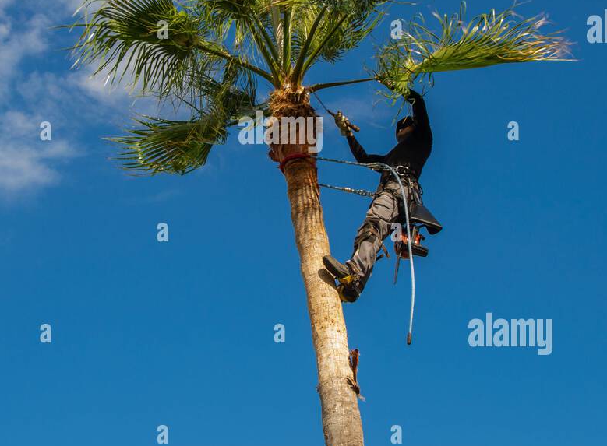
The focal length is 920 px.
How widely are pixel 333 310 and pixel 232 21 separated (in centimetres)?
348

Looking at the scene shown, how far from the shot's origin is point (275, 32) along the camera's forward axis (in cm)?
1055

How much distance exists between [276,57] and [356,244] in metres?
2.41

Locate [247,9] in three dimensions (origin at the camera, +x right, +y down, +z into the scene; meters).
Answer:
(-0.63, -2.40, 10.19)

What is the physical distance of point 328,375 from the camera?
925 cm

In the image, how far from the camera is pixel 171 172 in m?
11.4

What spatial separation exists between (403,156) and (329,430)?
11.0 feet

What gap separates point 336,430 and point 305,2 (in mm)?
4655

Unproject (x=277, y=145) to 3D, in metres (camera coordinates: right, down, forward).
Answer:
(-0.30, -0.87, 10.37)

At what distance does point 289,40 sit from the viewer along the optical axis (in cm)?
1047

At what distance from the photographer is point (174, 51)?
10607 millimetres

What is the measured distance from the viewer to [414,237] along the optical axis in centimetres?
1032

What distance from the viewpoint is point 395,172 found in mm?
10295

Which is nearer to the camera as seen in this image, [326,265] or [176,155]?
[326,265]

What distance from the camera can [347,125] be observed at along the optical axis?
11005 millimetres

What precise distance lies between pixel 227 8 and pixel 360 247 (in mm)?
3084

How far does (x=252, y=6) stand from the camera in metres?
10.2

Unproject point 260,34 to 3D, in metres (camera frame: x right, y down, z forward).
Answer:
(-0.49, -2.16, 10.40)

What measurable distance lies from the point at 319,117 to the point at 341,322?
2377 millimetres
